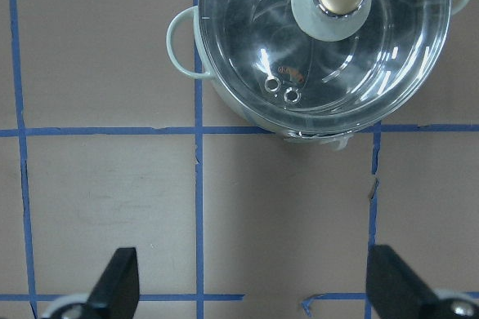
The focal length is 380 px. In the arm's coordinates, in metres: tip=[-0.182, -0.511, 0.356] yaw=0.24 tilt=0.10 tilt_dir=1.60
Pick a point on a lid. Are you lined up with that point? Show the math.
Lid: pixel (321, 50)
Where the gripper would land: (233, 165)
Error right in the picture ≈ 0.106 m
Error up in the picture ≈ 0.140 m
Picture right, in the arm's axes = (cos(yaw), sin(yaw)) = (cos(0.24), sin(0.24)) = (0.971, 0.238)
Picture up, in the arm's axes = (-sin(yaw), cos(yaw)) = (-0.238, 0.971)
Move = error right * picture right + error up * picture up = 0.106 * (0.971, 0.238) + 0.140 * (-0.238, 0.971) = (0.070, 0.161) m
Target = tip + move = (-0.182, -0.511) + (0.070, 0.161) = (-0.112, -0.350) m
Length of the move = sqrt(0.070^2 + 0.161^2) = 0.176 m
Lined up (within 0.02 m)? 0.176 >= 0.02, so no
